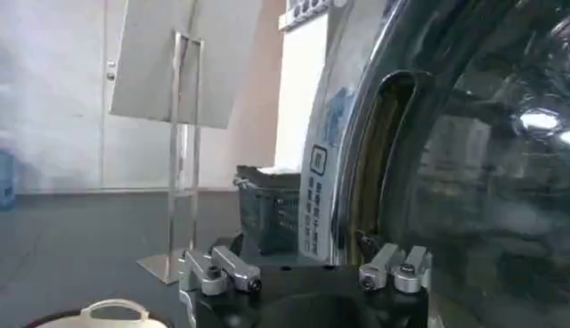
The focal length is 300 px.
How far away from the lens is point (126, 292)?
110.2cm

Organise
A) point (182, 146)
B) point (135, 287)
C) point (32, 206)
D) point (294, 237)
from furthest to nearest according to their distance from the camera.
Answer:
1. point (182, 146)
2. point (32, 206)
3. point (294, 237)
4. point (135, 287)

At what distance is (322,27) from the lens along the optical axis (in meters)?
1.660

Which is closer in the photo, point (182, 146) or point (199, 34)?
point (199, 34)

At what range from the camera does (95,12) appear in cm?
265.5

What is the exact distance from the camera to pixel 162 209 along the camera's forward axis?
2.360m

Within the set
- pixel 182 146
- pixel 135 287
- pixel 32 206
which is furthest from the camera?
pixel 182 146

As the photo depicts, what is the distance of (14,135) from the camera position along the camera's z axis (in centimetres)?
252.7

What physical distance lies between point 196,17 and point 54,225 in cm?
155.6

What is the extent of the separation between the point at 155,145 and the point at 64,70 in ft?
3.251

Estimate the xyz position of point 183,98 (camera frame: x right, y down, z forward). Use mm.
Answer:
(-465, -317, 1309)

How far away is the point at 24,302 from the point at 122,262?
379mm

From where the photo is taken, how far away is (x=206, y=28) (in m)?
1.290

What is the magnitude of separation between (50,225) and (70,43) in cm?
173.9

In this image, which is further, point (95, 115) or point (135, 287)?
point (95, 115)

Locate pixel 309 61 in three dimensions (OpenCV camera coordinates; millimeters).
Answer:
(129, -659, 1802)

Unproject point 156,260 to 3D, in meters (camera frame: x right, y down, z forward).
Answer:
(-0.619, 0.424, 1.374)

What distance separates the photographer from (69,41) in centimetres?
260.9

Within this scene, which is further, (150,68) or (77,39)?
(77,39)

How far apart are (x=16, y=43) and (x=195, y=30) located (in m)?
2.313

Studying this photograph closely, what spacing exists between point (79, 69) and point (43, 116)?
0.520 meters

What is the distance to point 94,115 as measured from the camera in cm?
274.7

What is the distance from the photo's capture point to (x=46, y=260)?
1.329 metres
